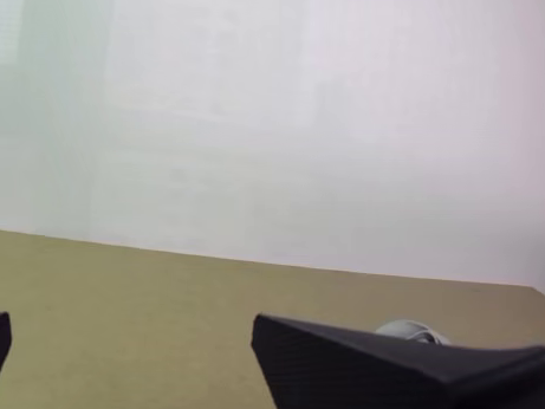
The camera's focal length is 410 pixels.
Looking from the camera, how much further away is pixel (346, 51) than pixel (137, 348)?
0.269 meters

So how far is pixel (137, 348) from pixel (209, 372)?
0.067 meters

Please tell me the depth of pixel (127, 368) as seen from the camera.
0.295 meters

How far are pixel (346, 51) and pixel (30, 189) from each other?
0.508 meters

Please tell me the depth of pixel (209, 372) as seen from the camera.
0.321 meters

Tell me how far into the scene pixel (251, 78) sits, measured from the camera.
0.554 meters

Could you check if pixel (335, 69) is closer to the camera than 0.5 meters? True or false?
false

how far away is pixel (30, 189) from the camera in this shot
0.481 meters

